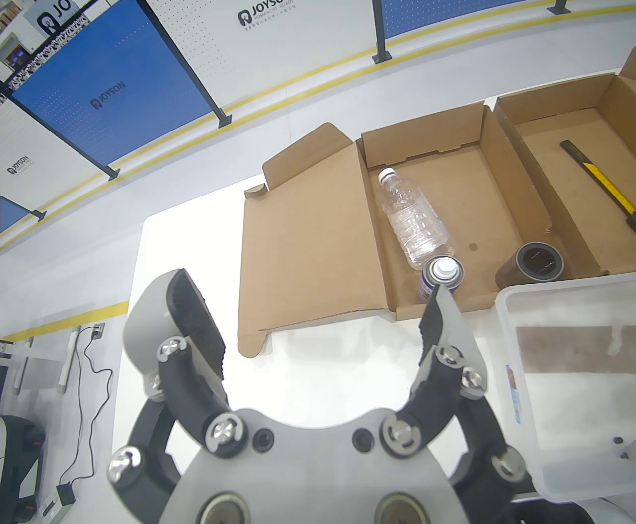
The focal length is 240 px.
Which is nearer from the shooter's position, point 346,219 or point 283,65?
point 346,219

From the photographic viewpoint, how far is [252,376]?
39.5 cm

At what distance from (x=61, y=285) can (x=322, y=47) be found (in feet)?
10.048

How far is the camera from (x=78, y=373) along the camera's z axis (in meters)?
1.496

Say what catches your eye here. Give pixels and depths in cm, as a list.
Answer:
- bin [556,288]: 23.6 cm

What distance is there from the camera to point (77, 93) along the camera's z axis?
1.822 meters

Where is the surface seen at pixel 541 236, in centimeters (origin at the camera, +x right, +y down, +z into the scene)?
(30.2, -4.7, 29.9)

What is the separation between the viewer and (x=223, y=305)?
0.461 m

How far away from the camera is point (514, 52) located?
1463 millimetres

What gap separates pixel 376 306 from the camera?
310mm

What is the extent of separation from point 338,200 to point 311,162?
0.386ft

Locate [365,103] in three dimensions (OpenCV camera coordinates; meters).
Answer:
(0.382, -1.233, 1.697)

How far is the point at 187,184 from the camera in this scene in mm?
2008

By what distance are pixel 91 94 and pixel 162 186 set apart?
0.953 meters

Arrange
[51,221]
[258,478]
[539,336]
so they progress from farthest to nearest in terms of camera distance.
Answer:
[51,221] > [539,336] > [258,478]

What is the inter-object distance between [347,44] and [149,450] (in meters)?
2.611

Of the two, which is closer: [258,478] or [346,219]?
[258,478]

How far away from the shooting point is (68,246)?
224.4 cm
